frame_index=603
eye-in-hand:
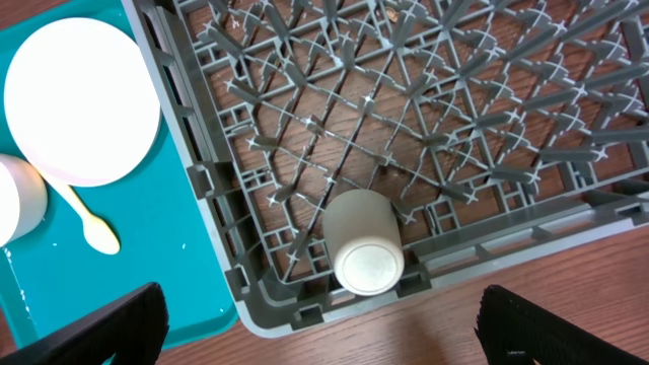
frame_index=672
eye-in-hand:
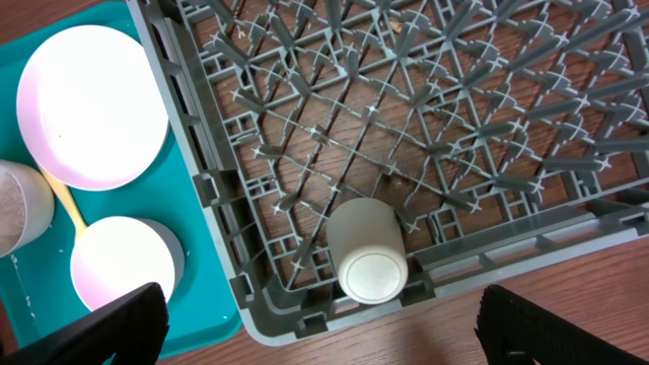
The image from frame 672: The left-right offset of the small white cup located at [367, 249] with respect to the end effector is 1.4 inches to the right.
